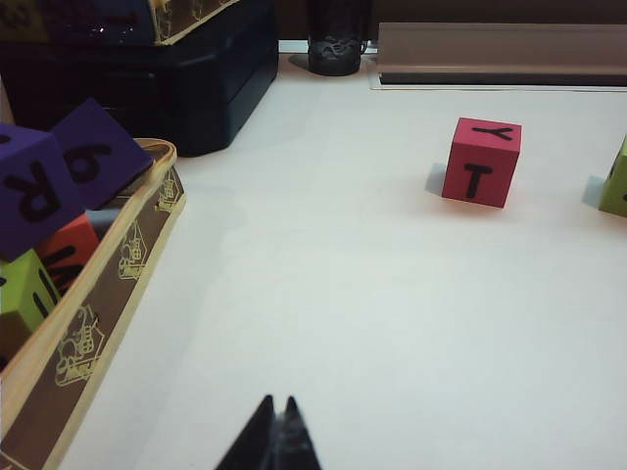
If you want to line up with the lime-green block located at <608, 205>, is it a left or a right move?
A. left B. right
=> B
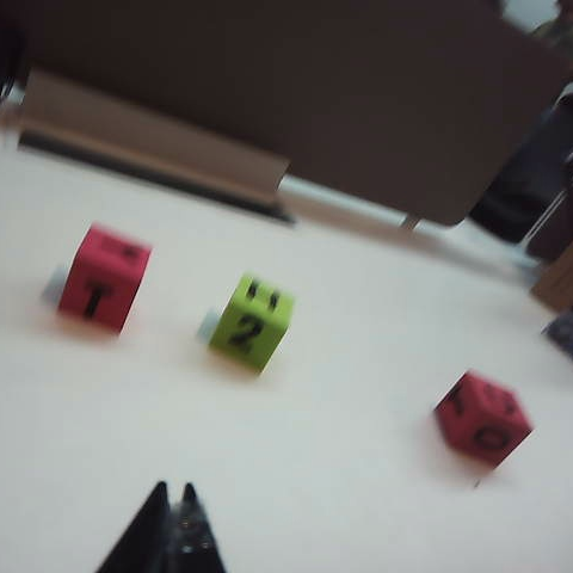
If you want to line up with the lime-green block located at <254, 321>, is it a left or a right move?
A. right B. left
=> A
